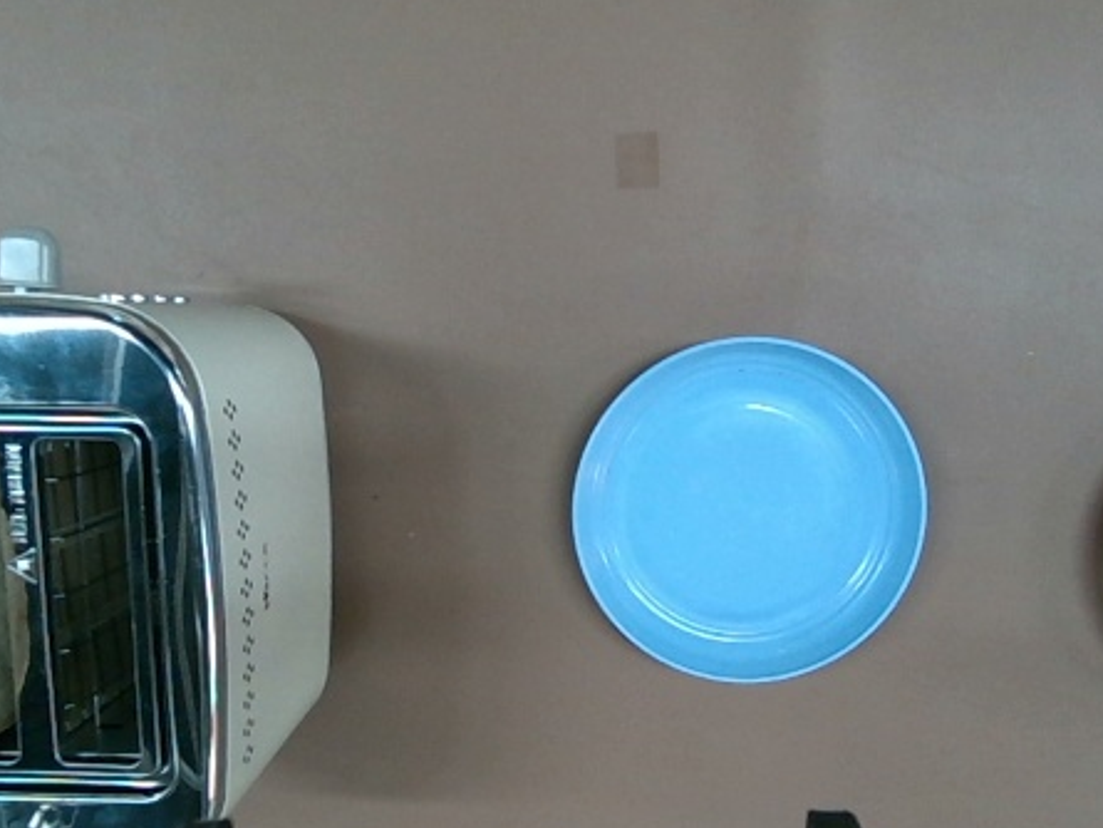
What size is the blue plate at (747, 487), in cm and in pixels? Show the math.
Physical size ≈ 19.9 cm
Edge pixels: (573, 509), (925, 509)
Size in the image = 925 − 573 = 352 px
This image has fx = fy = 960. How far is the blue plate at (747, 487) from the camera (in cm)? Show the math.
Depth = focal length × physical size / size in the image = 960 × 19.9 / 352 = 54.3 cm
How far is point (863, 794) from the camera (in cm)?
58.7
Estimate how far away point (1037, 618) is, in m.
0.568
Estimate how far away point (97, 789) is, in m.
0.403
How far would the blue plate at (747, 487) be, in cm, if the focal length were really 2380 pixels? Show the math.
Depth = focal length × physical size / size in the image = 2380 × 19.9 / 352 = 134.6 cm
